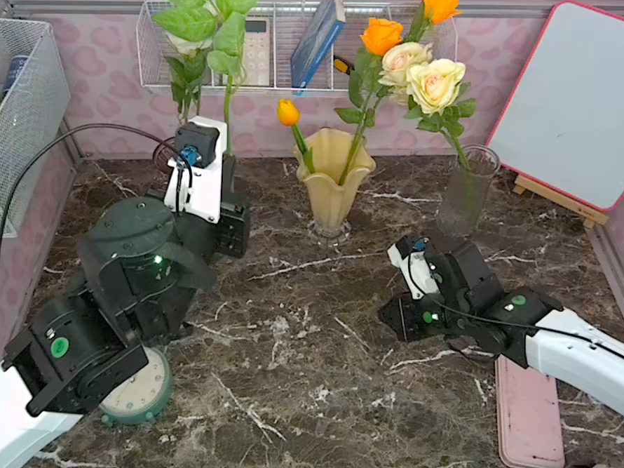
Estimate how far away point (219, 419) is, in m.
0.857
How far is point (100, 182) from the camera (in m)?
1.198
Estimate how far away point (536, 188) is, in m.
1.108
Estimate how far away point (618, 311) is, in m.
0.974
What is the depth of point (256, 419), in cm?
85.6
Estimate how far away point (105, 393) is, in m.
0.410
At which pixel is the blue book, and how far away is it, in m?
(315, 46), 0.912 m
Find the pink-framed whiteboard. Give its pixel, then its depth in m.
(588, 109), 0.926 m
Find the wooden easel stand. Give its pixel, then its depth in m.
(589, 217), 1.080 m
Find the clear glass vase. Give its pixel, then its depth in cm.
(476, 163), 100.2 cm
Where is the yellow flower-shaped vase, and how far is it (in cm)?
(329, 197), 94.0 cm
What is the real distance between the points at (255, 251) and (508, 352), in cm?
57.5
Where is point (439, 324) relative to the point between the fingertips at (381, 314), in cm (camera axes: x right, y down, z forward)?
5.7, -1.6, -13.1
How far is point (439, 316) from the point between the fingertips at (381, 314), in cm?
14.8
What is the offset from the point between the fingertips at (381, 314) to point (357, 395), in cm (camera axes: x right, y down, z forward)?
-3.3, 14.4, 4.4
